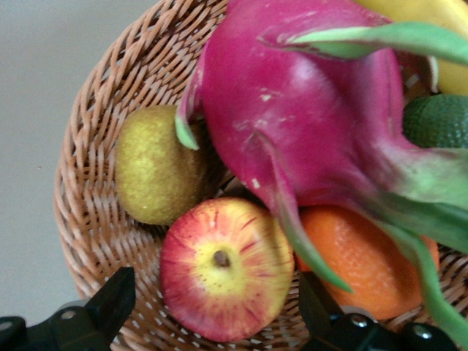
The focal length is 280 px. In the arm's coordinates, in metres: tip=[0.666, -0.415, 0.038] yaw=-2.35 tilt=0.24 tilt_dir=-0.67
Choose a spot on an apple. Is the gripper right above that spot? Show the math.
Apple: pixel (225, 267)
Where the gripper would land: (218, 285)
Gap right in the picture ≈ 0.006 m
Gap up in the picture ≈ 0.014 m
Picture right, in the arm's axes = (cos(yaw), sin(yaw)) = (cos(-2.35), sin(-2.35)) = (-0.703, -0.711)
Picture up, in the arm's axes = (-sin(yaw), cos(yaw)) = (0.711, -0.703)
Move = gap right · picture right + gap up · picture up = 0.006 · (-0.703, -0.711) + 0.014 · (0.711, -0.703) = (0.006, -0.014) m
Goal = tip + move = (0.666, -0.415) + (0.006, -0.014) = (0.672, -0.429) m
Distance to move = √(0.006² + (-0.014)²) = 0.015 m
Lined up (within 0.02 m)? 0.015 < 0.02, so yes
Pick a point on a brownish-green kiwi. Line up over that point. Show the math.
Brownish-green kiwi: pixel (157, 176)
Where the gripper would land: (218, 285)
Gap right in the picture ≈ -0.029 m
Gap up in the picture ≈ 0.060 m
Picture right, in the arm's axes = (cos(yaw), sin(yaw)) = (cos(-2.35), sin(-2.35)) = (-0.703, -0.711)
Picture up, in the arm's axes = (-sin(yaw), cos(yaw)) = (0.711, -0.703)
Move = gap right · picture right + gap up · picture up = -0.029 · (-0.703, -0.711) + 0.060 · (0.711, -0.703) = (0.063, -0.022) m
Goal = tip + move = (0.666, -0.415) + (0.063, -0.022) = (0.729, -0.437) m
Distance to move = √(0.063² + (-0.022)²) = 0.067 m
Already lined up (within 0.02 m)? 0.067 ≥ 0.02, so no
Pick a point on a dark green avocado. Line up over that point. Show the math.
Dark green avocado: pixel (439, 121)
Where the gripper would land: (218, 285)
Gap right in the picture ≈ 0.119 m
Gap up in the picture ≈ 0.086 m
Picture right, in the arm's axes = (cos(yaw), sin(yaw)) = (cos(-2.35), sin(-2.35)) = (-0.703, -0.711)
Picture up, in the arm's axes = (-sin(yaw), cos(yaw)) = (0.711, -0.703)
Move = gap right · picture right + gap up · picture up = 0.119 · (-0.703, -0.711) + 0.086 · (0.711, -0.703) = (-0.023, -0.145) m
Goal = tip + move = (0.666, -0.415) + (-0.023, -0.145) = (0.643, -0.560) m
Distance to move = √((-0.023)² + (-0.145)²) = 0.147 m
Already lined up (within 0.02 m)? 0.147 ≥ 0.02, so no
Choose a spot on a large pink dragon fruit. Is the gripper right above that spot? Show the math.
Large pink dragon fruit: pixel (292, 124)
Where the gripper would land: (218, 285)
Gap right in the picture ≈ 0.037 m
Gap up in the picture ≈ 0.074 m
Picture right, in the arm's axes = (cos(yaw), sin(yaw)) = (cos(-2.35), sin(-2.35)) = (-0.703, -0.711)
Picture up, in the arm's axes = (-sin(yaw), cos(yaw)) = (0.711, -0.703)
Move = gap right · picture right + gap up · picture up = 0.037 · (-0.703, -0.711) + 0.074 · (0.711, -0.703) = (0.027, -0.078) m
Goal = tip + move = (0.666, -0.415) + (0.027, -0.078) = (0.693, -0.493) m
Distance to move = √(0.027² + (-0.078)²) = 0.083 m
Lined up (within 0.02 m)? 0.083 ≥ 0.02, so no
